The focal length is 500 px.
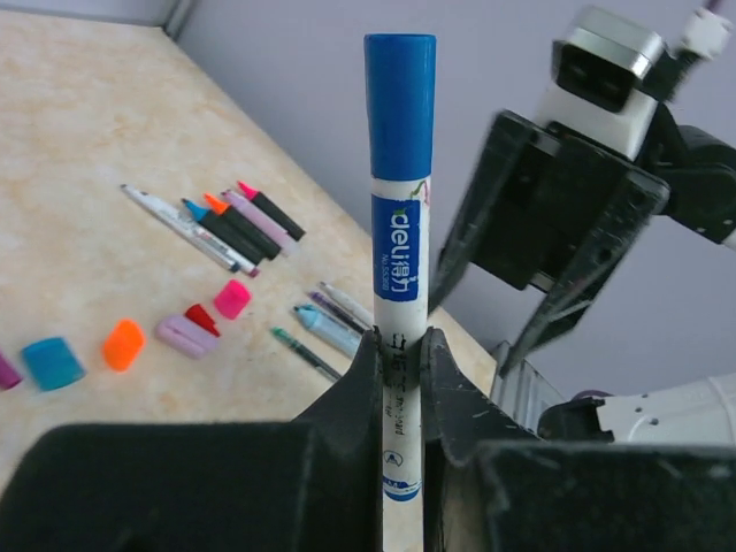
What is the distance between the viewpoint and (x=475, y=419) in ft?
0.267

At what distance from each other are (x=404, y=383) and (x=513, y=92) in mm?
634

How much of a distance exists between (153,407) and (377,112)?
13.08 inches

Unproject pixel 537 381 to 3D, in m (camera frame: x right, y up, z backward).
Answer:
(0.277, -0.171, -0.788)

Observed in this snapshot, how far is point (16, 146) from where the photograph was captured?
445mm

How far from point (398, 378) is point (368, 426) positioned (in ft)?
0.197

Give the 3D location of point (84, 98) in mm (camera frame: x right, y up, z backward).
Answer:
(-296, 186, -541)

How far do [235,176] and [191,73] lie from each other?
0.211 m

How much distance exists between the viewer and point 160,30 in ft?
2.437

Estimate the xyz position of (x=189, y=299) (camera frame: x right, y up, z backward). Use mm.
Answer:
(-158, -21, -455)

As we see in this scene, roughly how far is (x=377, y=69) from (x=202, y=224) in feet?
1.454

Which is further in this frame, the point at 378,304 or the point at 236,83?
the point at 236,83

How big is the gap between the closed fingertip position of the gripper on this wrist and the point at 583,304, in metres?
0.169

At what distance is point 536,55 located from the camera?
25.49 inches

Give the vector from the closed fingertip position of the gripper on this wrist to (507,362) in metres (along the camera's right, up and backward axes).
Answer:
(0.063, -0.027, -0.111)

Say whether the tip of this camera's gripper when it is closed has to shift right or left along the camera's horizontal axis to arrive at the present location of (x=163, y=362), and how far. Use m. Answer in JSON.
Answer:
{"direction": "left", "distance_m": 0.170}

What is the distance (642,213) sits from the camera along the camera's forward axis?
9.44 inches

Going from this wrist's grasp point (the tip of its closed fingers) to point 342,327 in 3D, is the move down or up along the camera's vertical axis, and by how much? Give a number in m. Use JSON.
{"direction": "down", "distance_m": 0.037}

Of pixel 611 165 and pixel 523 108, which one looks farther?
pixel 523 108

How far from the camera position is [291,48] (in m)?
0.757

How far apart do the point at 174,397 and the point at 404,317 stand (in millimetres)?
307

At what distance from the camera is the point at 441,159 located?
2.428ft

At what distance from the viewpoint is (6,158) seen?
43.1 cm

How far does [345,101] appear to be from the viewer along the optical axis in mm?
758

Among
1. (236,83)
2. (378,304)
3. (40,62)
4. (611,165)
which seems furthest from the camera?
(236,83)

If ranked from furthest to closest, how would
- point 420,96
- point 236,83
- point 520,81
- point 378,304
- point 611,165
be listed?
point 236,83, point 520,81, point 611,165, point 378,304, point 420,96

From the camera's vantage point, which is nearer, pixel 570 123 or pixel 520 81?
pixel 570 123
